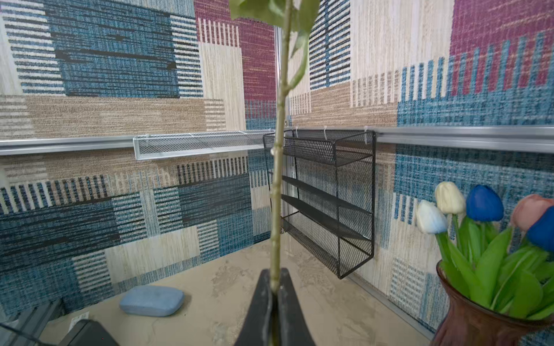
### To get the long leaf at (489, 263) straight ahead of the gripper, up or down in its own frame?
down

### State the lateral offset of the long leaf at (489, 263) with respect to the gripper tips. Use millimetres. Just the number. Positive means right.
262

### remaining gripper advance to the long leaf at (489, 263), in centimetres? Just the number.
10.5

